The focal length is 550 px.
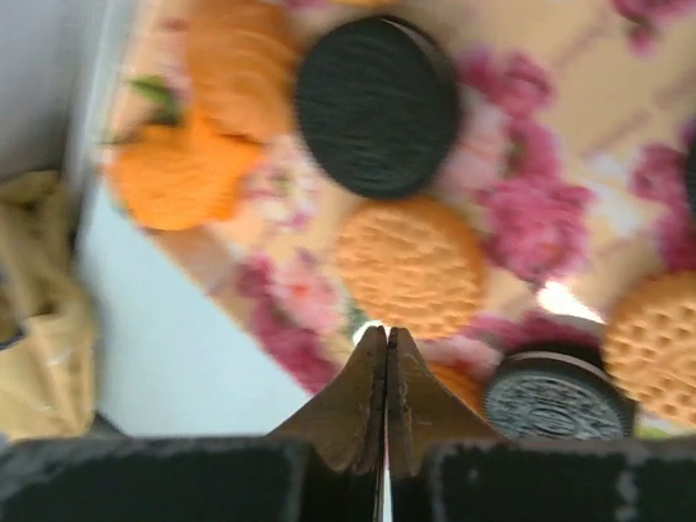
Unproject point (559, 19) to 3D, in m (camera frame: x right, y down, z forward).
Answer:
(0.045, -0.051, 0.114)

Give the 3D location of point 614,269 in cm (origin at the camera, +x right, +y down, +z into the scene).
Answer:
(6.9, 0.2, 13.7)

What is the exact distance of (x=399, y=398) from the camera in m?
0.093

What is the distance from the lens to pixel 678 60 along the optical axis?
10.6 cm

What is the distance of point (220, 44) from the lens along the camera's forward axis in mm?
149

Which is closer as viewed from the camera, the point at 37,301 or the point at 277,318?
the point at 277,318

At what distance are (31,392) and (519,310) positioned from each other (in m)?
0.281

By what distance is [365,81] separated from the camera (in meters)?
0.131

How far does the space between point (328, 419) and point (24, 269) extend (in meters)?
0.253

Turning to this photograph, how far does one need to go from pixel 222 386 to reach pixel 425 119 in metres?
0.202

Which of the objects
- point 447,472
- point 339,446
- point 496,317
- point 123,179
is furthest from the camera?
point 123,179

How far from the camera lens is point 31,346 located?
288mm

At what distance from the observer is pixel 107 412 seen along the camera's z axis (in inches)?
15.14

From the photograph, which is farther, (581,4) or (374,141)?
(374,141)

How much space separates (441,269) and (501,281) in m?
0.020

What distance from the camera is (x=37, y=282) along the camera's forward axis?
28.2 cm

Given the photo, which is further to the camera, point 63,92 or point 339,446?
point 63,92

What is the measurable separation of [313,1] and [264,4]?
0.013 m

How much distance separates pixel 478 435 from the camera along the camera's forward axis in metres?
0.073

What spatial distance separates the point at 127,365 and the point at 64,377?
0.032 metres

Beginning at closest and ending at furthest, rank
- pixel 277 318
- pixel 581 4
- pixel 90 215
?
pixel 581 4
pixel 277 318
pixel 90 215

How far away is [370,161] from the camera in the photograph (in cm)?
14.1

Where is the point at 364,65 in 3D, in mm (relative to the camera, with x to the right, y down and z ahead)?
(4, -46, 129)
